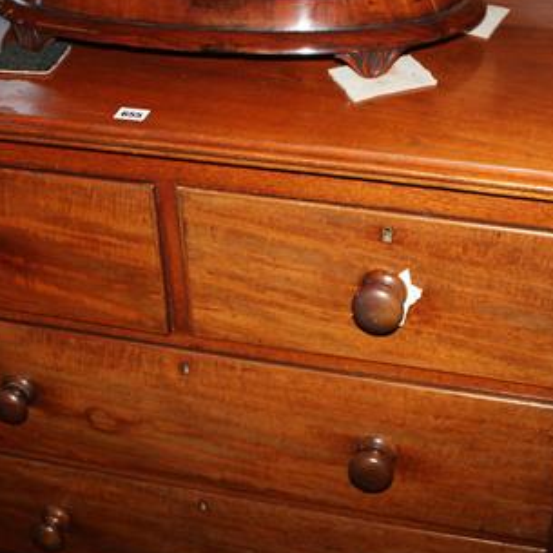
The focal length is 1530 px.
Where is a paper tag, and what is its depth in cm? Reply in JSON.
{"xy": [385, 82], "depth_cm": 162.9}
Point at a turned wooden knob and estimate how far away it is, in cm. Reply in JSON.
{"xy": [379, 303], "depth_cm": 158.8}
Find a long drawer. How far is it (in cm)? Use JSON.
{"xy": [229, 423], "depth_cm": 184.0}
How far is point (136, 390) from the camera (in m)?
1.846
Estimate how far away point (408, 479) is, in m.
1.816
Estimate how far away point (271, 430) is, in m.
1.826
